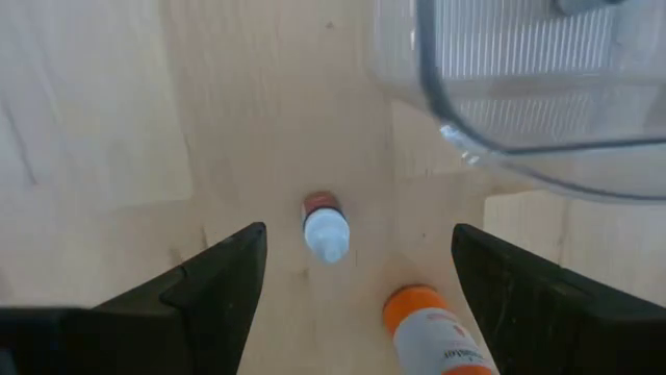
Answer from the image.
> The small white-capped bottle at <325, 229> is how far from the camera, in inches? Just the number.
5.1
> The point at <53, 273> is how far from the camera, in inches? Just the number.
6.1
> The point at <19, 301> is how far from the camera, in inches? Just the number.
6.2
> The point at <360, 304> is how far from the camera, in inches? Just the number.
7.0
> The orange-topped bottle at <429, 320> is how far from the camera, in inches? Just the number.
6.0
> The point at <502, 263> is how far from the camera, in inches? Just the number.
3.1
